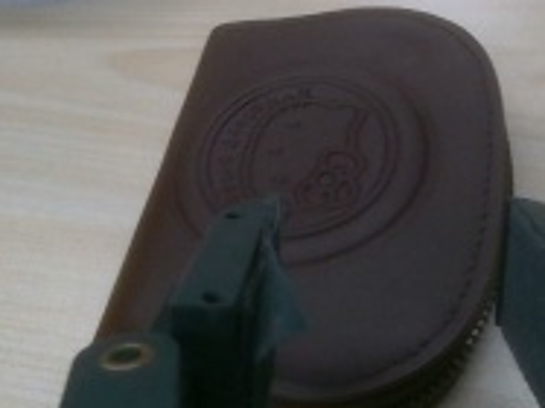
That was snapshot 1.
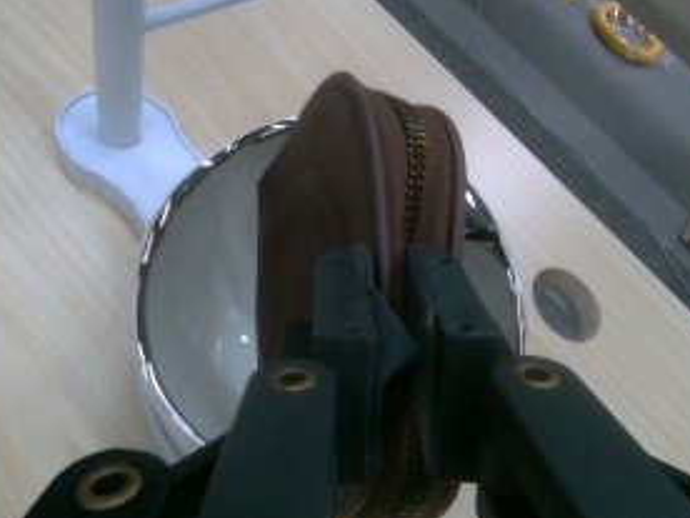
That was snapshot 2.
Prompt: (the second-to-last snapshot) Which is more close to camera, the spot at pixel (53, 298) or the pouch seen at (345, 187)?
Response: the pouch seen at (345, 187)

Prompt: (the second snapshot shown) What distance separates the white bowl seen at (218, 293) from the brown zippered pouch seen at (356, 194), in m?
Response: around 0.087 m

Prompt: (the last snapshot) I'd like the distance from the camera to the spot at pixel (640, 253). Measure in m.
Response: around 1.448 m

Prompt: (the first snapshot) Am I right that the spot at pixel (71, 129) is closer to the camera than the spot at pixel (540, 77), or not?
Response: no

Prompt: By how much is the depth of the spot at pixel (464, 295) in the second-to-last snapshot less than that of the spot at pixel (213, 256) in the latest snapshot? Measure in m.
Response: 0.075 m

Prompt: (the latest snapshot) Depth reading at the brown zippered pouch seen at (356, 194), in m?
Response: around 0.124 m

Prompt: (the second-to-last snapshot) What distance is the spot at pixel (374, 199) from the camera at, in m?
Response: around 0.140 m

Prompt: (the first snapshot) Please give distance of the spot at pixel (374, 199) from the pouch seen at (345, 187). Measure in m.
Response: around 0.007 m

